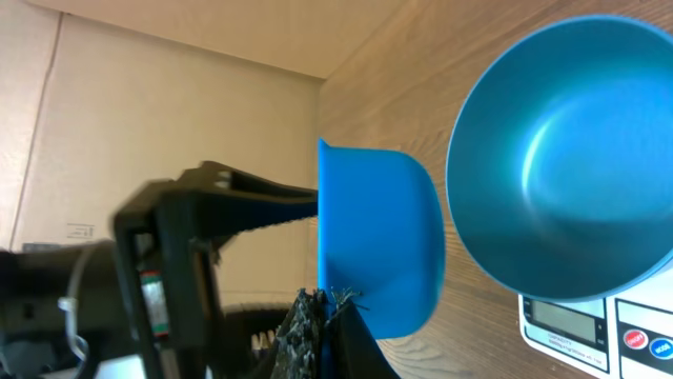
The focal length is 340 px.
Measured in 3D, the distance from point column 394, row 88 to point column 631, row 205 is 42.7 cm.
The distance between the camera and point column 123, row 84 comes out to 78.6 cm.
The camera sees point column 330, row 306 at a depth of 8.4 cm.
In this photo, of point column 589, row 247 and point column 394, row 88, the more distant one is point column 394, row 88.
The depth of point column 631, row 205 is 21.7 cm.
The z-distance from the camera to point column 357, row 237 is 9.8 cm.
